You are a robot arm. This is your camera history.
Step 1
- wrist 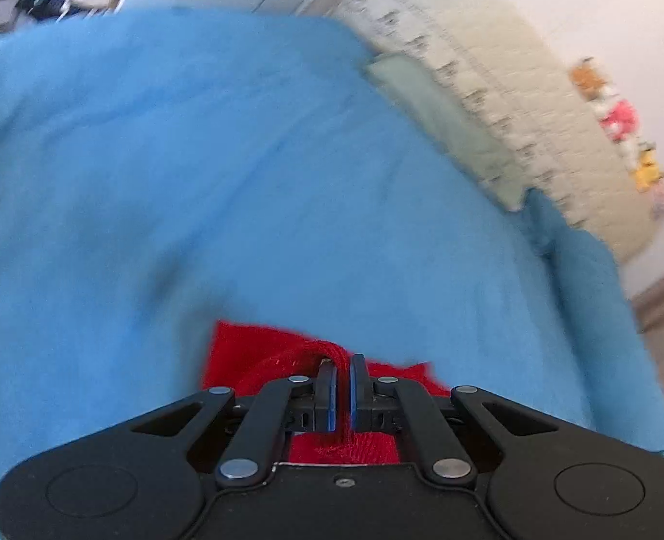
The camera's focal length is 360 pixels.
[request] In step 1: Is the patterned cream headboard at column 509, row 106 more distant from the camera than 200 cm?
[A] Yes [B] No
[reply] B
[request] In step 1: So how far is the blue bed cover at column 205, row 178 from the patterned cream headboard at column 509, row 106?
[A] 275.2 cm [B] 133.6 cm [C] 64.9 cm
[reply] B
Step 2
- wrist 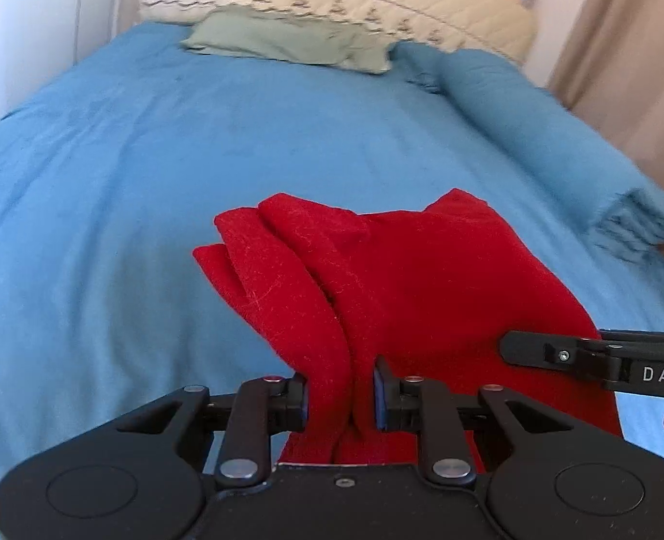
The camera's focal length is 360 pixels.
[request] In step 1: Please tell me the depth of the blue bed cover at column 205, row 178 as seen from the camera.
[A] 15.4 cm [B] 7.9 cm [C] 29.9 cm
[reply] C
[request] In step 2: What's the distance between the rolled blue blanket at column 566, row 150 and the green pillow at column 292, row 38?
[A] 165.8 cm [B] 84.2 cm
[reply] B
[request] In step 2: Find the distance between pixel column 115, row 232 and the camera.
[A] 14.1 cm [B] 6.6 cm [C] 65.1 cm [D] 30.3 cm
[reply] D
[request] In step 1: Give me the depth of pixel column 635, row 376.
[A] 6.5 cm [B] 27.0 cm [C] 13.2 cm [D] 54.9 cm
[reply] D
